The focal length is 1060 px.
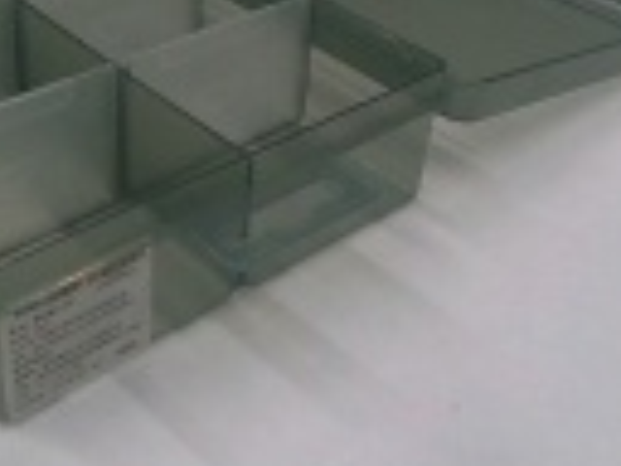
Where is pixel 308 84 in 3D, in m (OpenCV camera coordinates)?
(-0.001, -0.043, 0.299)

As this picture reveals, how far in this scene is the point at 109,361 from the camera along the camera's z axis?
22.5cm

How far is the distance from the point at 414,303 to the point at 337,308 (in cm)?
1.9

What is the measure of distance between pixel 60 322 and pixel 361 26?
12.0 cm

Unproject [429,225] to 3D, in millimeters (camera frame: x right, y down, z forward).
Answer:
(30, -3, 277)

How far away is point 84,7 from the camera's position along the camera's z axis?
29.0 cm

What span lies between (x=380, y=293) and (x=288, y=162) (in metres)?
0.045

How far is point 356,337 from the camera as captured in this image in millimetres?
243

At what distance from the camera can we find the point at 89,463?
0.687 feet

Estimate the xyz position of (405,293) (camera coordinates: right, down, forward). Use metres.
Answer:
(0.022, 0.014, 0.256)

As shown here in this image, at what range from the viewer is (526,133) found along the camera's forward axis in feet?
1.034

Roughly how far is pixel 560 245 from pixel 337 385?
79 millimetres

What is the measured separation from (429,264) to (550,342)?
0.035 metres

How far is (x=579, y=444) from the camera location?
0.226 meters

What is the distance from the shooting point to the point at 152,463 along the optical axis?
0.692ft

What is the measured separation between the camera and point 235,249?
233 mm

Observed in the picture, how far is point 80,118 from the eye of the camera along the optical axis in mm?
245
